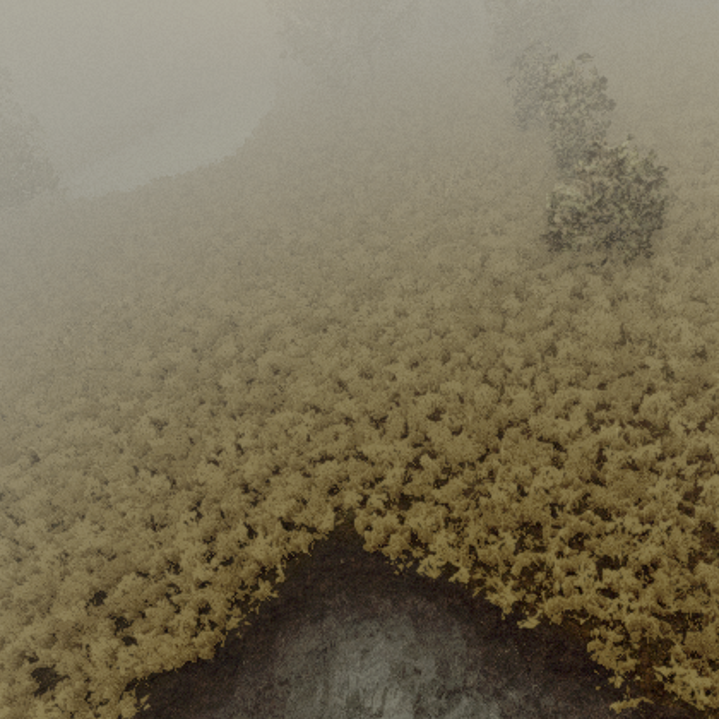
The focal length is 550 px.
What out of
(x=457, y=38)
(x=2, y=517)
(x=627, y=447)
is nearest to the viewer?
(x=627, y=447)

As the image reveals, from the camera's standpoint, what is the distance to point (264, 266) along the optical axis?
22507 millimetres

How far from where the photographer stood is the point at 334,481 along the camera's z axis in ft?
38.5

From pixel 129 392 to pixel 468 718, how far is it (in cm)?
1442

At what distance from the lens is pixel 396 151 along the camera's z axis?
30461mm

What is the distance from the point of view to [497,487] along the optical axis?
9.73m

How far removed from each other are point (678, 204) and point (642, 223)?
2478 millimetres

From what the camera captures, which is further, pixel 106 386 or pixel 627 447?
pixel 106 386

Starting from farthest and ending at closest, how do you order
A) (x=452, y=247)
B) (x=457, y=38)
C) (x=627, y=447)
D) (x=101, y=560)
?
(x=457, y=38)
(x=452, y=247)
(x=101, y=560)
(x=627, y=447)

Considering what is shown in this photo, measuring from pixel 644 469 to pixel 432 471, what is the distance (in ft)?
13.1

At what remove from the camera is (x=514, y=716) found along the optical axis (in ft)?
23.6

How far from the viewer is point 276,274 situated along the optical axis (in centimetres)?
2120

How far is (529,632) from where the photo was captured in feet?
26.2

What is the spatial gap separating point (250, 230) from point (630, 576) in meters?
22.5

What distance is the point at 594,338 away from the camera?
41.2 ft

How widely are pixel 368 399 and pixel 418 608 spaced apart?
541cm

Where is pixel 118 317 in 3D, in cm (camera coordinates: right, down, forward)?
(-909, -149, 2196)

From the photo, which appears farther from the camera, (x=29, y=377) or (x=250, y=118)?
(x=250, y=118)

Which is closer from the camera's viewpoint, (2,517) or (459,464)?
(459,464)
